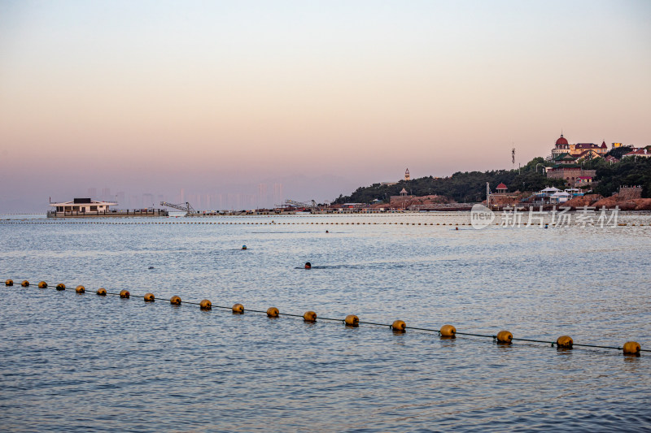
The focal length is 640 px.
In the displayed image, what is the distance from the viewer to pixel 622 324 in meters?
22.0

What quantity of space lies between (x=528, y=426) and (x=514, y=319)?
11.5 m

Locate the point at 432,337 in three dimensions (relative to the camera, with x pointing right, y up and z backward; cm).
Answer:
(341, -387, -2052)

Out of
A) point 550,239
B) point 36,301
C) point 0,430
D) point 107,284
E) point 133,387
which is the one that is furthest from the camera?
point 550,239

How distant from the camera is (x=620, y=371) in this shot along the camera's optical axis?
16.2 metres

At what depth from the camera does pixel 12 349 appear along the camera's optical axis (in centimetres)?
1933

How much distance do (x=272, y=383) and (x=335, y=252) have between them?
46.9 meters

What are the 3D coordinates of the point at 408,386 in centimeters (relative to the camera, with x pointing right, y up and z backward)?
(193, -397, -1502)

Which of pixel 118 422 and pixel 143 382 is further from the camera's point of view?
pixel 143 382

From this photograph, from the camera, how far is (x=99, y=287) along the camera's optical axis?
36.4 metres

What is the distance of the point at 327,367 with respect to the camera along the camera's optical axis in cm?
1689

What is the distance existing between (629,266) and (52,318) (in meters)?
35.7

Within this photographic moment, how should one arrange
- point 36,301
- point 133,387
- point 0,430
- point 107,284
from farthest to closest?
point 107,284, point 36,301, point 133,387, point 0,430

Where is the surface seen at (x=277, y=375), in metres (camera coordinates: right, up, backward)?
(-1.19, -3.99, -16.11)

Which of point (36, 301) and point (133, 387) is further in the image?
point (36, 301)

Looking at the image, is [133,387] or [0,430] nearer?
[0,430]

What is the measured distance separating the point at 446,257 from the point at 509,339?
1380 inches

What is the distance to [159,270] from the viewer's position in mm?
46594

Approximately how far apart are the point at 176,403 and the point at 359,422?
162 inches

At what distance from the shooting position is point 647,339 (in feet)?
64.2

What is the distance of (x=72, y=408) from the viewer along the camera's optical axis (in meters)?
13.7

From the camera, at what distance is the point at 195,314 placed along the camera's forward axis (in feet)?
85.0

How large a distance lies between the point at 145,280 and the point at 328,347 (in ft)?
75.6
